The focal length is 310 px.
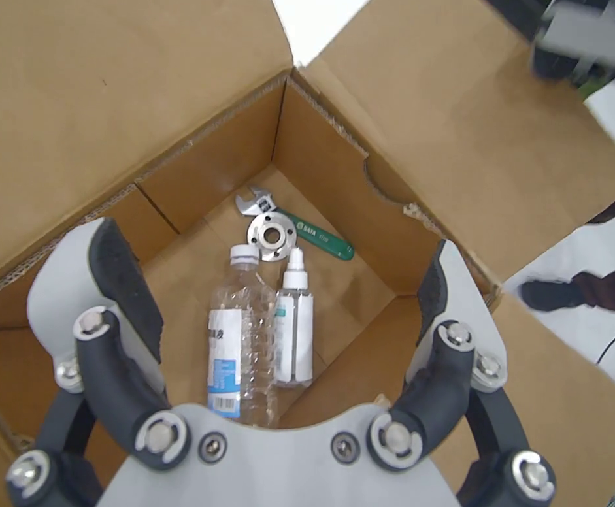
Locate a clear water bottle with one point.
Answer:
[236,337]

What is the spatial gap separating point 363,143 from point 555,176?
134mm

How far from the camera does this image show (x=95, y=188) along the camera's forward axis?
0.186 meters

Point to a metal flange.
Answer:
(270, 234)

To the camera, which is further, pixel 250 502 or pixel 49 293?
pixel 49 293

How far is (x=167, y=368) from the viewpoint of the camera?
32.5 centimetres

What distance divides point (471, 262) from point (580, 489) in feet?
0.502

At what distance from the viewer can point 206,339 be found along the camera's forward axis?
338mm

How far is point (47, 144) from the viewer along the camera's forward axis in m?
0.161

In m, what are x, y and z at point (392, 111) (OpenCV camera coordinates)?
(0.064, -0.106, 0.230)

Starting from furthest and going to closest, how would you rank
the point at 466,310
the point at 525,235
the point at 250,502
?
the point at 525,235, the point at 466,310, the point at 250,502

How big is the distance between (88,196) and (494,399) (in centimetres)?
22.7

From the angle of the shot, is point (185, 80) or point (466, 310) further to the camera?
point (185, 80)

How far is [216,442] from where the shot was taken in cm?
6.3

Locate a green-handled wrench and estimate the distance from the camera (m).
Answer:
[321, 238], 0.370 m

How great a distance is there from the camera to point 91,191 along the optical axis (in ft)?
0.609

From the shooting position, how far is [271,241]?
1.173ft

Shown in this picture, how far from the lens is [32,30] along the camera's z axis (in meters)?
0.136

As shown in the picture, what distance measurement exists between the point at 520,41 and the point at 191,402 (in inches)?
16.51

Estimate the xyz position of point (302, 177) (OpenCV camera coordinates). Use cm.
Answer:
(-0.6, -8.7, 35.3)

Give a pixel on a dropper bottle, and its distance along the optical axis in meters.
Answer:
(294,331), 0.321 meters
